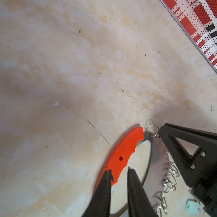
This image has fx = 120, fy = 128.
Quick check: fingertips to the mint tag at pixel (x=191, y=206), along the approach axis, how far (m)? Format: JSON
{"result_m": 0.081}
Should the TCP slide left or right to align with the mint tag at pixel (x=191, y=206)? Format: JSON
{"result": "right"}
